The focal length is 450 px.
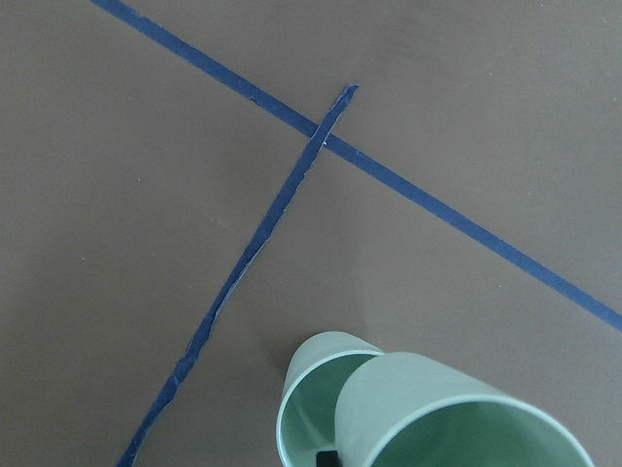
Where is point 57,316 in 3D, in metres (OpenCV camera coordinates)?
(-0.156, 0.050, 0.278)

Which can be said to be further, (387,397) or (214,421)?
(214,421)

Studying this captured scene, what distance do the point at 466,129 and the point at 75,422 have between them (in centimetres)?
31.3

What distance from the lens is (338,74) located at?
29.2 cm

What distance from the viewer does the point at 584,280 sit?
31.1cm

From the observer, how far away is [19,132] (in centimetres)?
27.3

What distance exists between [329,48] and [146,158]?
13.6 cm

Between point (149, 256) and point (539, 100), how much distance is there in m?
0.277

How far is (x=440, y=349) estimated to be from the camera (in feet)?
0.992

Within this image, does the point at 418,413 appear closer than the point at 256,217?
Yes

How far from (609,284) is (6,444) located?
1.344 ft

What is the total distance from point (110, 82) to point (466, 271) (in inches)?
10.16

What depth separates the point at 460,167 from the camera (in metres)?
0.300

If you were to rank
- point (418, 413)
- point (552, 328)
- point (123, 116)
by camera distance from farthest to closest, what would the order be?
point (552, 328) → point (123, 116) → point (418, 413)

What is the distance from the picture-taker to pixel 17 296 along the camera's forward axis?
0.904 feet

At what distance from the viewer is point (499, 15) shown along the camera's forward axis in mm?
300

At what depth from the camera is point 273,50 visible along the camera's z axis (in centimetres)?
28.7

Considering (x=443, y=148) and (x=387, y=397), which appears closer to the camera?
(x=387, y=397)

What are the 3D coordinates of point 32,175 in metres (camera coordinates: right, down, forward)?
(-0.170, -0.037, 0.275)

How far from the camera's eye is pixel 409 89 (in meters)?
0.296

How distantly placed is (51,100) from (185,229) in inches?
4.38

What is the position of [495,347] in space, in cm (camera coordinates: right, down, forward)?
(12.5, 7.6, 30.6)

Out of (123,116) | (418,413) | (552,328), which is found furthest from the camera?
(552,328)
